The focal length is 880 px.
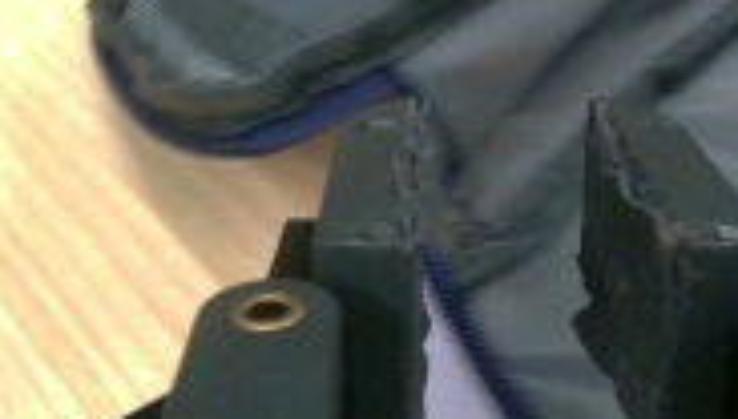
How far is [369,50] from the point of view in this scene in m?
0.153

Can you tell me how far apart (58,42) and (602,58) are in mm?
126

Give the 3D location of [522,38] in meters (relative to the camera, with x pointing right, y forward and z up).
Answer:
(0.029, 0.162, 0.032)

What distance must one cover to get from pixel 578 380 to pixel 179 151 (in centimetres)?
9.5

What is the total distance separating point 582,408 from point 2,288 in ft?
0.374

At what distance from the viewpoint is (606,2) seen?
17.0cm

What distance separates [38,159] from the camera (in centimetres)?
19.5

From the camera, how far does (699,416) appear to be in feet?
0.251

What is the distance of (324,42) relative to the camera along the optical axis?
0.492 ft

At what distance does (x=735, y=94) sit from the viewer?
0.591 feet

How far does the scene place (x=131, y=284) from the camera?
17.7cm

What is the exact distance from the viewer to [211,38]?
0.528 ft

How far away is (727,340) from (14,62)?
0.182 m

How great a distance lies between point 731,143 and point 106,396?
0.131 m

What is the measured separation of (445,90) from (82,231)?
0.264 feet

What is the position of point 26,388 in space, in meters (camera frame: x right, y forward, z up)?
(-0.062, 0.169, -0.032)

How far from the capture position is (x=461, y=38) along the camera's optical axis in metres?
0.159

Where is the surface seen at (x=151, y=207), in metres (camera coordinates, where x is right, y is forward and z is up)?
(-0.044, 0.184, 0.001)
